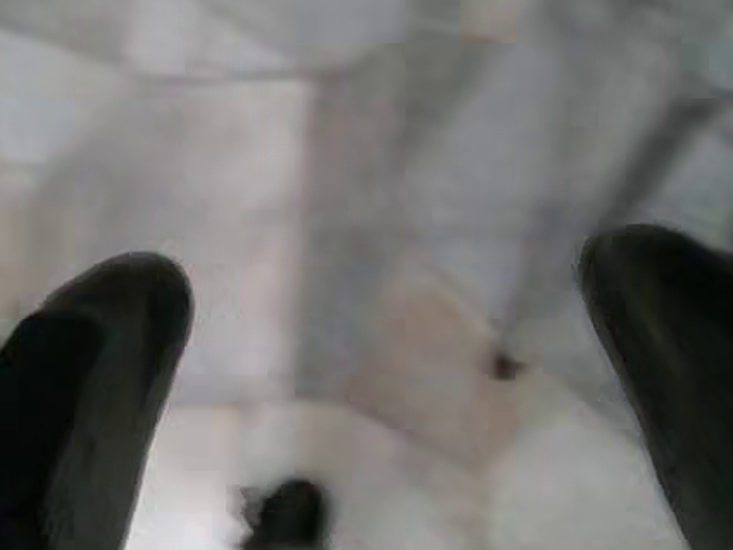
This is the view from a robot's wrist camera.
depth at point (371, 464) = 0.663m
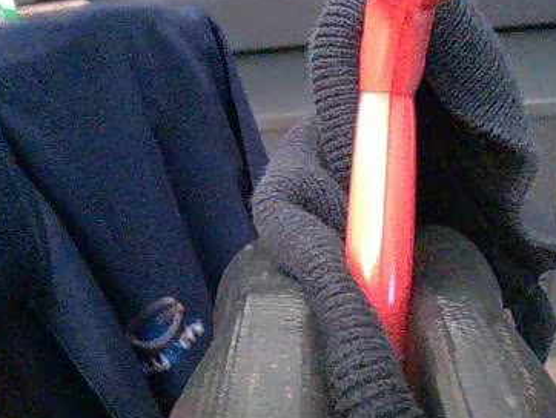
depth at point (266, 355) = 0.061m
